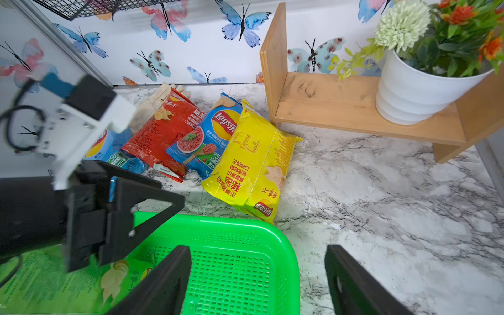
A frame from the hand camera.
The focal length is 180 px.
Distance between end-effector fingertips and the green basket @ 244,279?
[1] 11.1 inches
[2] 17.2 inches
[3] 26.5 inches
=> [1]
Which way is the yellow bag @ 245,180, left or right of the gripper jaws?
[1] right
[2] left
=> [2]
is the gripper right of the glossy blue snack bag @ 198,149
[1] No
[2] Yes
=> [2]
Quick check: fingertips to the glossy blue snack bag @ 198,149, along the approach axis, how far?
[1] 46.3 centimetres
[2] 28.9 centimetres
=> [2]
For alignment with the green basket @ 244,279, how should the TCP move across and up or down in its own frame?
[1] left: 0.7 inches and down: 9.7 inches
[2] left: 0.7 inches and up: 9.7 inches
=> [1]
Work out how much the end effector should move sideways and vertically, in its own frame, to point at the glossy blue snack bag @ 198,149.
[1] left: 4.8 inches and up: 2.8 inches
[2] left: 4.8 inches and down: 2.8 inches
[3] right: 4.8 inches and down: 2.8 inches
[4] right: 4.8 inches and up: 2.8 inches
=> [2]
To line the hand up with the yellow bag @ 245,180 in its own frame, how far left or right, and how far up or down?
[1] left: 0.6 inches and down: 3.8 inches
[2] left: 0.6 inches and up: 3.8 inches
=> [1]
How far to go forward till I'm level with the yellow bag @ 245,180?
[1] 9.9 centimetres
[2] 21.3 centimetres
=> [2]
